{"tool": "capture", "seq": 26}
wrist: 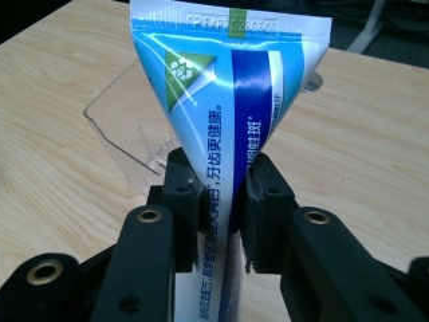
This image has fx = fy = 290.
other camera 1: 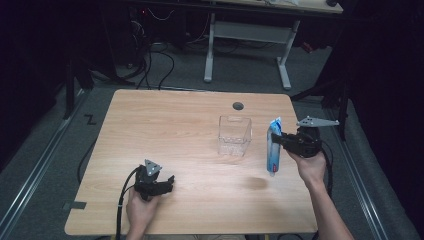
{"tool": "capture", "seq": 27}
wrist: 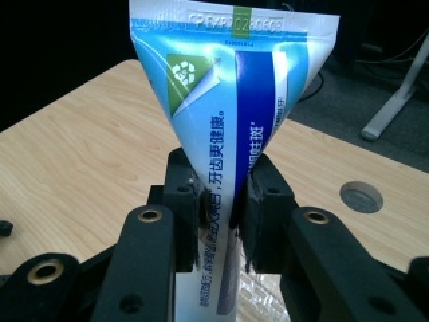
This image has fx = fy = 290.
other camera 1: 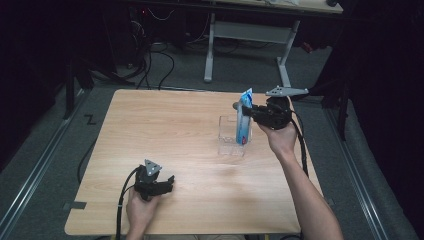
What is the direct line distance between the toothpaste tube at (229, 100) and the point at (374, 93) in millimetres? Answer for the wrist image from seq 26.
Around 352 mm.
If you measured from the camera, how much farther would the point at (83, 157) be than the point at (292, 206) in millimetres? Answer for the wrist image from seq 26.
Looks like 265 mm.
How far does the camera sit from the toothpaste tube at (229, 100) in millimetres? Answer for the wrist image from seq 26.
Somewhere near 79 mm.
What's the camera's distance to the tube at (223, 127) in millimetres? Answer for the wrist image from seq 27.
Around 81 mm.
